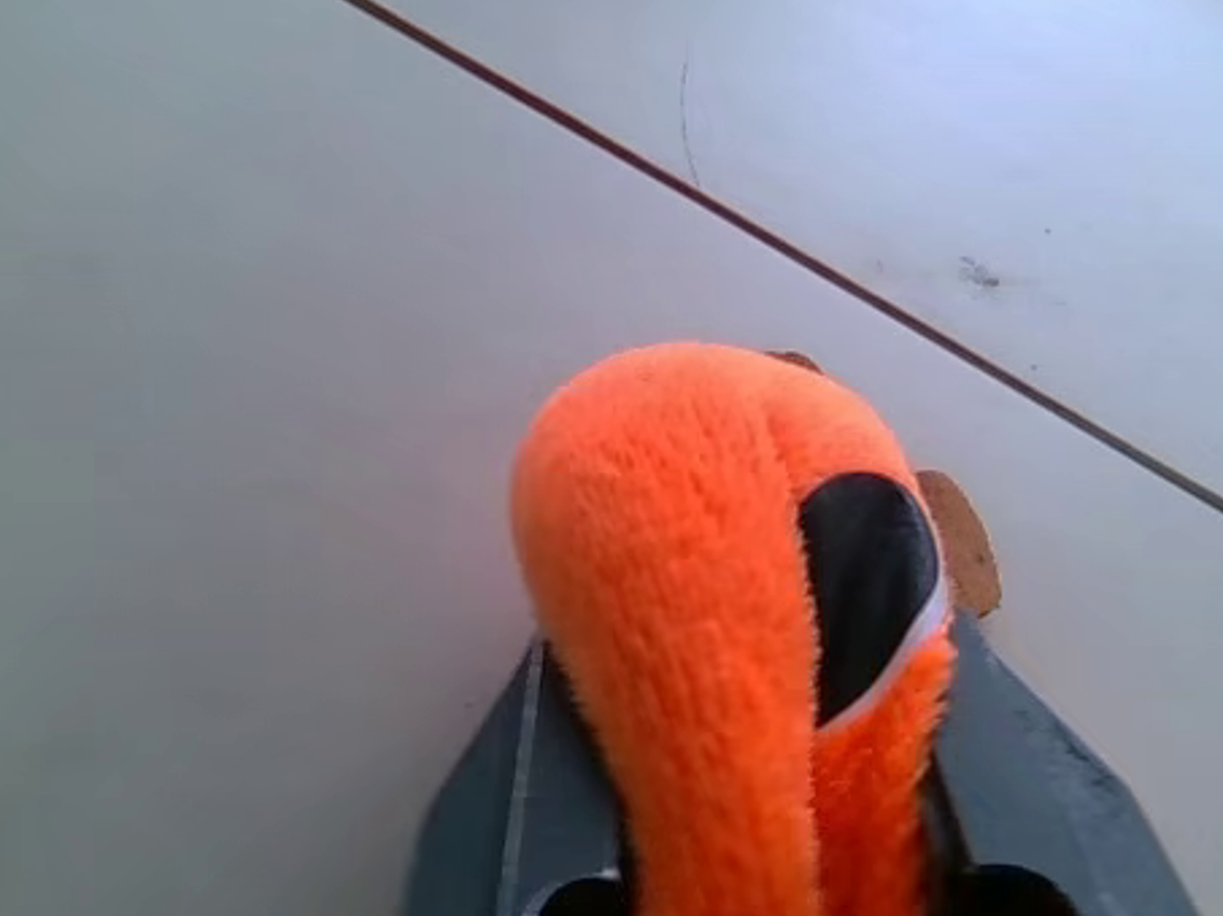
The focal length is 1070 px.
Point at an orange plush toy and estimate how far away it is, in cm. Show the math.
Location: (730, 555)
Endpoints: (603, 751), (944, 695)
Size in the image = √((944 - 603)² + (751 - 695)²) = 346 px
Actual size ≈ 2.2 cm
Depth = focal length · actual size / size in the image = 1070 · 2.2 / 346 = 6.8 cm
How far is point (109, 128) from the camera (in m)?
0.117
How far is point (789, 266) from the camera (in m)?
0.148
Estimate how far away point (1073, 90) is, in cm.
19.5
